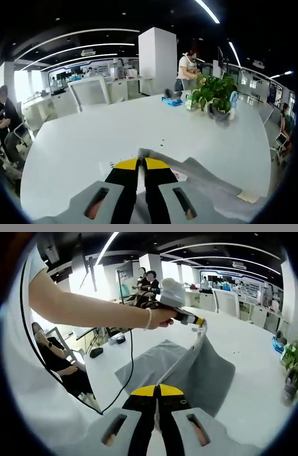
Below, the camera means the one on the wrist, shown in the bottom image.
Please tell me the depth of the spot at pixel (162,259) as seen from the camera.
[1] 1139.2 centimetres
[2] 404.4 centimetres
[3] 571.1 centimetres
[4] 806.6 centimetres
2
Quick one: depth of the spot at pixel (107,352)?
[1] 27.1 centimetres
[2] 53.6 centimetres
2
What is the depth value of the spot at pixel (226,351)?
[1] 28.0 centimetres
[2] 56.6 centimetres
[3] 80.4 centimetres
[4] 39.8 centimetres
4
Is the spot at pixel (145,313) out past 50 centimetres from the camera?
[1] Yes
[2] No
2
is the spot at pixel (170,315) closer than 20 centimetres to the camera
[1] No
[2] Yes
1
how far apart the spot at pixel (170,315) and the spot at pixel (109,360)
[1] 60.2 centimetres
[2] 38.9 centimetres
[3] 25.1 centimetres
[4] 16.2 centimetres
2
